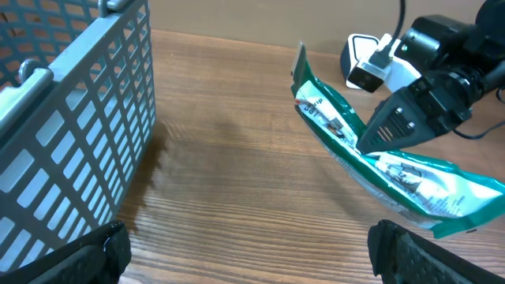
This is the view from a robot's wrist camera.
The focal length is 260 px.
Question: Give the lateral move that would center the gripper on the teal pack at [450, 199].
Answer: right 20.2 cm

